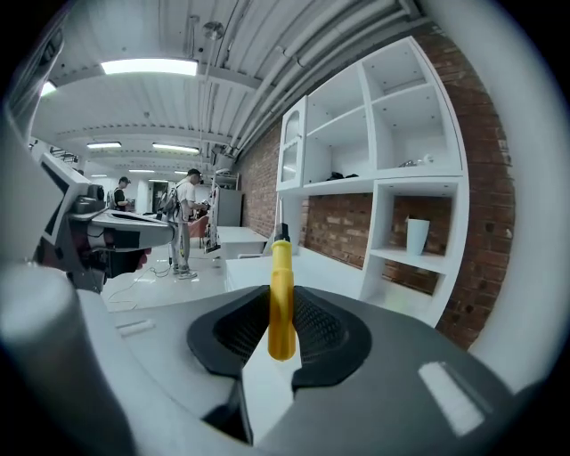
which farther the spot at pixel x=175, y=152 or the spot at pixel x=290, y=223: The spot at pixel x=175, y=152
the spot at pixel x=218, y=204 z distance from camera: 267 centimeters
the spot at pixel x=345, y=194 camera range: 84 centimeters
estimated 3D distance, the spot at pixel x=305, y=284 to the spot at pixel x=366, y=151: 78 centimeters
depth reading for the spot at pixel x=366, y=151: 62 centimeters
